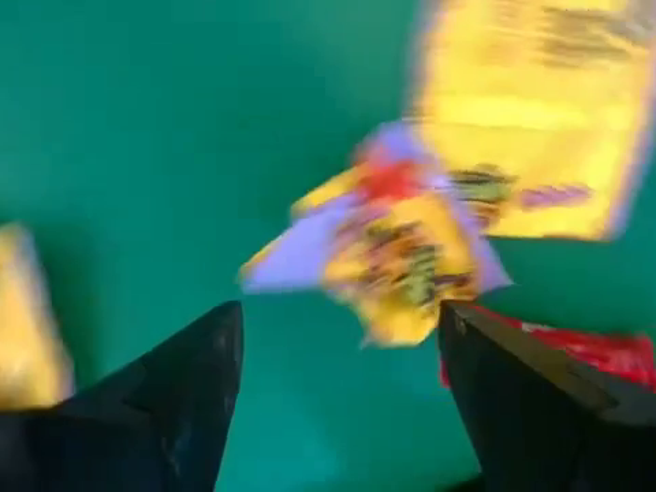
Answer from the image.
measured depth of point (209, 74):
5.4 inches
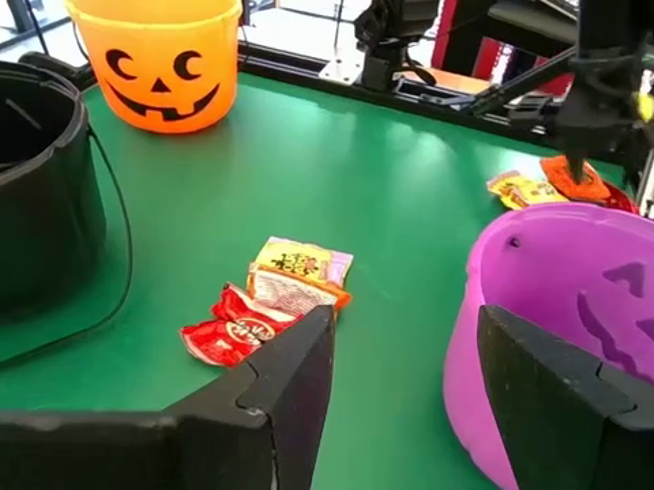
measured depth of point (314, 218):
17.7 inches
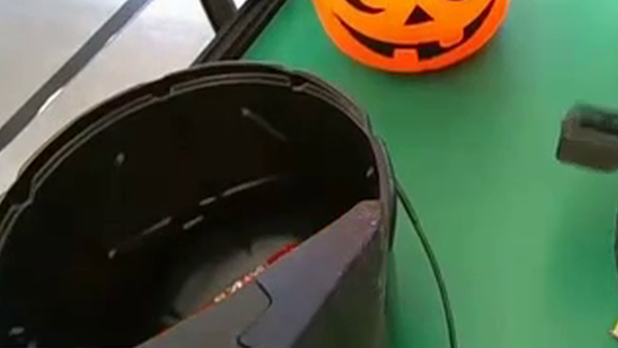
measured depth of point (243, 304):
2.9 inches
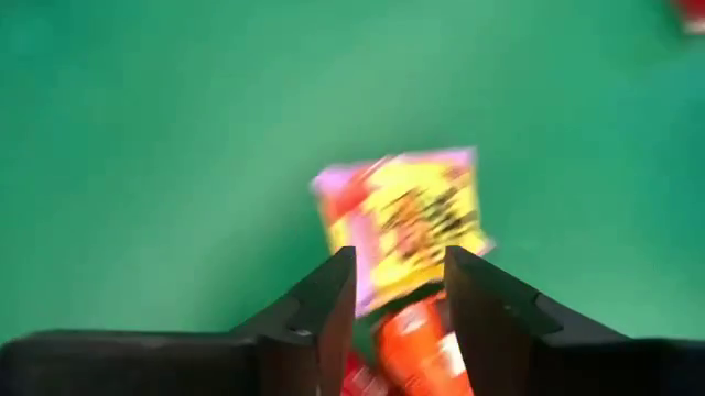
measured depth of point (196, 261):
6.7 inches
